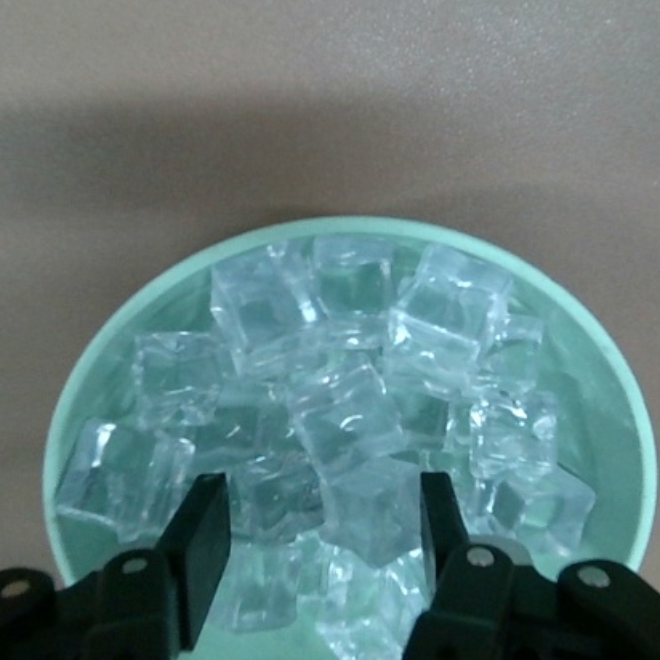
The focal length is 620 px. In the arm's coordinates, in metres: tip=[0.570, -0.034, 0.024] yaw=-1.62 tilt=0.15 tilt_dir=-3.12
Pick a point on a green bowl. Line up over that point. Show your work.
Green bowl: at (606, 436)
Where the gripper would land: (321, 503)
Error right in the picture ~ 0.066 m
Error up in the picture ~ 0.028 m
Picture right, in the arm's axes = (cos(yaw), sin(yaw)) = (cos(-1.62), sin(-1.62)) = (-0.049, -0.999)
Picture up, in the arm's axes = (-sin(yaw), cos(yaw)) = (0.999, -0.049)
Move = error right * picture right + error up * picture up = 0.066 * (-0.049, -0.999) + 0.028 * (0.999, -0.049) = (0.025, -0.067) m
Goal = tip + move = (0.570, -0.034) + (0.025, -0.067) = (0.595, -0.101) m
Length of the move = sqrt(0.025**2 + (-0.067)**2) = 0.072 m
Lined up already (within 0.02 m)? 0.072 >= 0.02, so no
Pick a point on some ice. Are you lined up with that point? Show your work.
Ice: at (375, 500)
Where the gripper would land: (321, 503)
Error right in the picture ~ 0.014 m
Error up in the picture ~ 0.010 m
Picture right, in the arm's axes = (cos(yaw), sin(yaw)) = (cos(-1.62), sin(-1.62)) = (-0.049, -0.999)
Picture up, in the arm's axes = (-sin(yaw), cos(yaw)) = (0.999, -0.049)
Move = error right * picture right + error up * picture up = 0.014 * (-0.049, -0.999) + 0.010 * (0.999, -0.049) = (0.009, -0.014) m
Goal = tip + move = (0.570, -0.034) + (0.009, -0.014) = (0.579, -0.048) m
Length of the move = sqrt(0.009**2 + (-0.014)**2) = 0.017 m
Lined up (within 0.02 m)? 0.017 < 0.02, so yes
